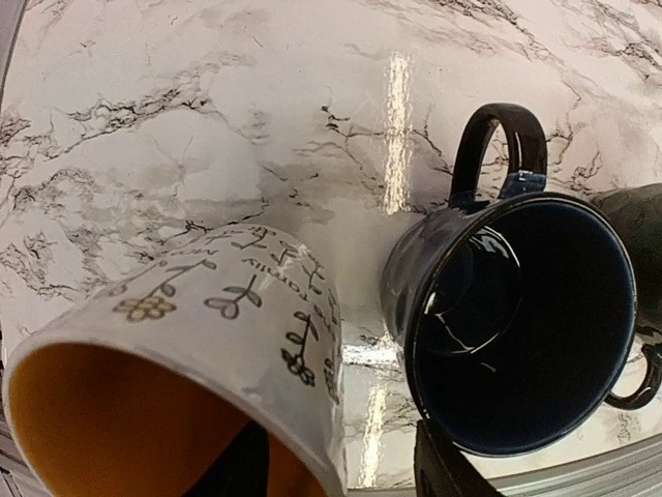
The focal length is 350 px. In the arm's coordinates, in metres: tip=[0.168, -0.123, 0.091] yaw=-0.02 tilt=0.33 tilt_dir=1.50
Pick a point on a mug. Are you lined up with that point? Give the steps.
Mug: at (509, 295)
Going straight down, the gripper lands at: (338, 341)
Offset right in the image: about 0.093 m
Offset up in the image: about 0.021 m
Image right, in the arm's axes = (cos(yaw), sin(yaw)) = (cos(-0.02), sin(-0.02)) = (1.000, -0.020)
Image up, in the arm's axes = (-sin(yaw), cos(yaw)) = (0.020, 1.000)
Move = offset right * image right + offset up * image up = 0.093 * (1.000, -0.020) + 0.021 * (0.020, 1.000) = (0.093, 0.019) m
Goal = tip + move = (0.168, -0.123) + (0.093, 0.019) = (0.261, -0.104) m
Length of the move = sqrt(0.093^2 + 0.019^2) = 0.095 m
Lined up (within 0.02 m)? 0.095 >= 0.02, so no
